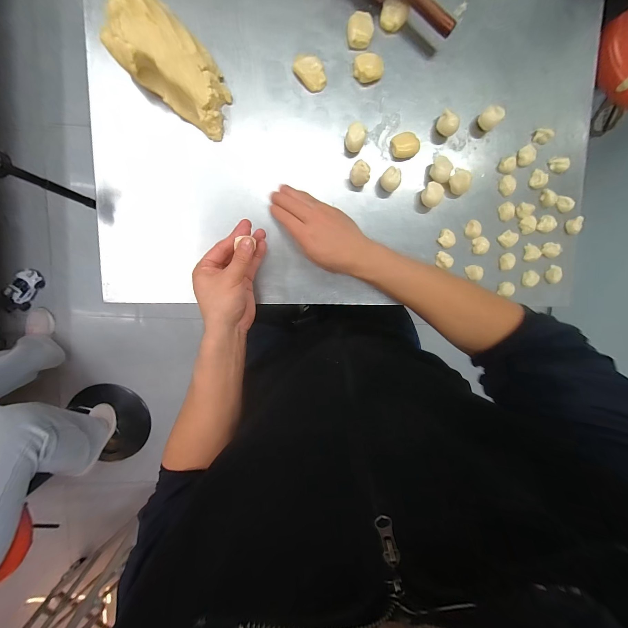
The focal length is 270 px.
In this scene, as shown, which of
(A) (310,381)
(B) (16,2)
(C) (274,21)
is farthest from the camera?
(B) (16,2)

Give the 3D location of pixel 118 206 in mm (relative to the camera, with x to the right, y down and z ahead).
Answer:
(-307, -169, 417)

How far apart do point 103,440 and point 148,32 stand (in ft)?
4.085

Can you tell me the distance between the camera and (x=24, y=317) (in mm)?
1215

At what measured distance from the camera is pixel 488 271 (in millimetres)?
477

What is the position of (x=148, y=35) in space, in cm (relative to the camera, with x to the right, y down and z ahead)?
(-20.9, -35.1, 33.5)

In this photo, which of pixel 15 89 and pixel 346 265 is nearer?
pixel 346 265

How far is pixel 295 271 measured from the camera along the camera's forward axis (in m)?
0.439

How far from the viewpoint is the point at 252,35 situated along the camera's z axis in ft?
1.312

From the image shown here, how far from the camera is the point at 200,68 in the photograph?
0.365m

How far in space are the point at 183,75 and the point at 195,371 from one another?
15.65 inches

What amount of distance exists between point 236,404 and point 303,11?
0.597 m

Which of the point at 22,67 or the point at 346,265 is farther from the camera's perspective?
the point at 22,67

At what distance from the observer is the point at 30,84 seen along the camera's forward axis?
118.8 cm

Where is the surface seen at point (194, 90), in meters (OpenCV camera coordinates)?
(-0.165, -0.309, 0.368)

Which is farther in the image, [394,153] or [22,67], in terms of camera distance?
[22,67]

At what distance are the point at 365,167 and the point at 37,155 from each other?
1643 millimetres

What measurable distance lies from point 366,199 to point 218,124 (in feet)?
0.826

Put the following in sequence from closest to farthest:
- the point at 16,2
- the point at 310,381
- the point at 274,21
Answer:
the point at 310,381 < the point at 274,21 < the point at 16,2

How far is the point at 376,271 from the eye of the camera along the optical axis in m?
0.377

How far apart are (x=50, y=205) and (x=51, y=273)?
0.300 metres

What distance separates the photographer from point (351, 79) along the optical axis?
16.47 inches

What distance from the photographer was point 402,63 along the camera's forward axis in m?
0.425
